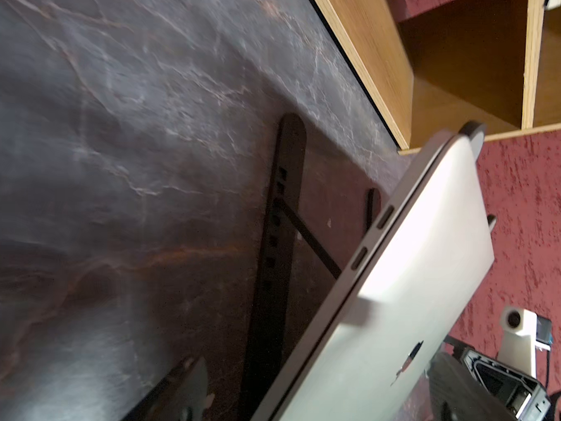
Question: From the tips of the fingers, how far is it to the black stand at [282, 218]? In cm, please.
Answer: approximately 11.6 centimeters

